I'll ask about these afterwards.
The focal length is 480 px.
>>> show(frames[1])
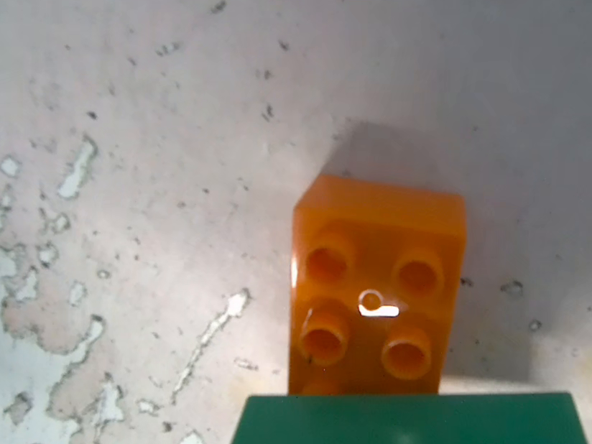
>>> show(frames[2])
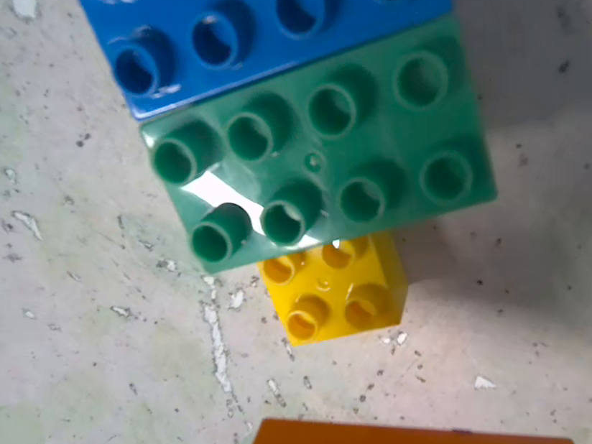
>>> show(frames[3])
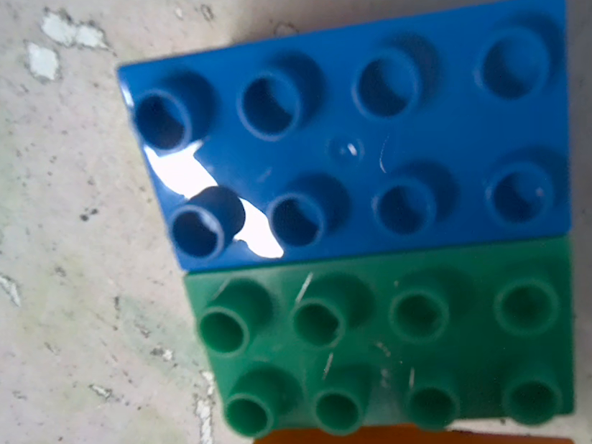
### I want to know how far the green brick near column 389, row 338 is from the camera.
79 mm

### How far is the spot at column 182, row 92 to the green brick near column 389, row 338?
47 mm

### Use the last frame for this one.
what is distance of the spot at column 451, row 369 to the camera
78 mm

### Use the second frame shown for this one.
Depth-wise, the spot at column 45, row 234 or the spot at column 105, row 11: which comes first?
the spot at column 105, row 11

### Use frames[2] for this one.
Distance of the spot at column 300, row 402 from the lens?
169 mm

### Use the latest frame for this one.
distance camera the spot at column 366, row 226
74 mm

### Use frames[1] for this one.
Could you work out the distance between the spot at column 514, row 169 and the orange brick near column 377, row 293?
39 mm

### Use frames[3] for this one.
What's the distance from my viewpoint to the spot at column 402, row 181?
68 mm

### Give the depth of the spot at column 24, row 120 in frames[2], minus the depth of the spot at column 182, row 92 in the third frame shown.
86 mm

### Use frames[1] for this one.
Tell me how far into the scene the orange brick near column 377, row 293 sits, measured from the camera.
86 mm

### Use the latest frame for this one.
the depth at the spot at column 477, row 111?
64 mm

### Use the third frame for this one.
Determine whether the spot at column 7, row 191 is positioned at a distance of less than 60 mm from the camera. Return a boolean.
false

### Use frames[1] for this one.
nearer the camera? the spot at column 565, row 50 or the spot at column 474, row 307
the spot at column 565, row 50

